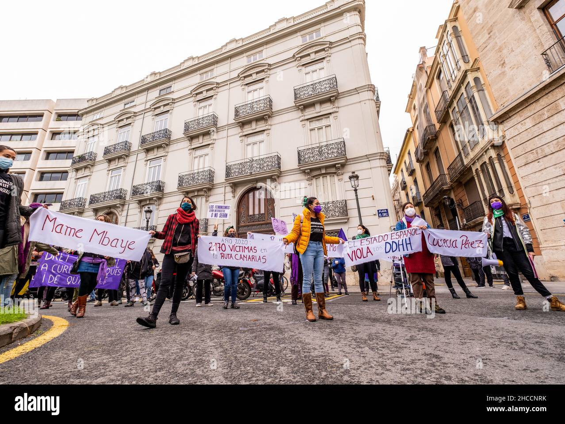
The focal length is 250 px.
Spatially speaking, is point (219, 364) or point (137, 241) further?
point (137, 241)

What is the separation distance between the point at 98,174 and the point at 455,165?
28.9 metres

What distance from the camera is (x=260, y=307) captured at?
578 centimetres

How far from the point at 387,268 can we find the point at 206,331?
493 inches

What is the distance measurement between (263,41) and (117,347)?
23.2 metres

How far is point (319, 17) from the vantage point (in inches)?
729

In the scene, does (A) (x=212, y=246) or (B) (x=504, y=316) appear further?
(A) (x=212, y=246)

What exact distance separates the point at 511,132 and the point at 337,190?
8.07 metres

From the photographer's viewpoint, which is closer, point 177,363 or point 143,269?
point 177,363

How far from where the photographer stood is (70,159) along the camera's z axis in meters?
31.8

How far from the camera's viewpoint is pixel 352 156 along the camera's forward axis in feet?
50.5

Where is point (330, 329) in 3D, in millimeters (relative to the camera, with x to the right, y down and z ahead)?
(610, 1479, 3220)

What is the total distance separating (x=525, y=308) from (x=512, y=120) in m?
10.5

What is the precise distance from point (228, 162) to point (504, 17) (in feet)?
53.0

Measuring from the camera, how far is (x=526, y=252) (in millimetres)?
4566

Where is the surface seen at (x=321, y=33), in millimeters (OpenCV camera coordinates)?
(2851, -13013, 18647)

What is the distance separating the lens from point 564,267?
9.13m

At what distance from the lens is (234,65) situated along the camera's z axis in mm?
21140

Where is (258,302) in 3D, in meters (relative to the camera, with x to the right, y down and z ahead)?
(-0.66, 2.50, 7.03)

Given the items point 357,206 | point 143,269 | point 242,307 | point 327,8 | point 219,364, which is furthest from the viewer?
point 327,8

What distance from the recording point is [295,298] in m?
6.36

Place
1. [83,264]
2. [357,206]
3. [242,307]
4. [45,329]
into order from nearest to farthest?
[45,329]
[83,264]
[242,307]
[357,206]

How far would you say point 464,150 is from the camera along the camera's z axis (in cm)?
1571
